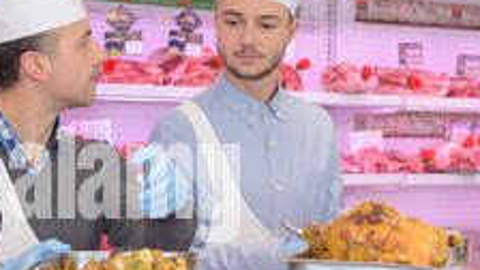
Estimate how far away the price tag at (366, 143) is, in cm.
569.9
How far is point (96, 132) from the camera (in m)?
5.203
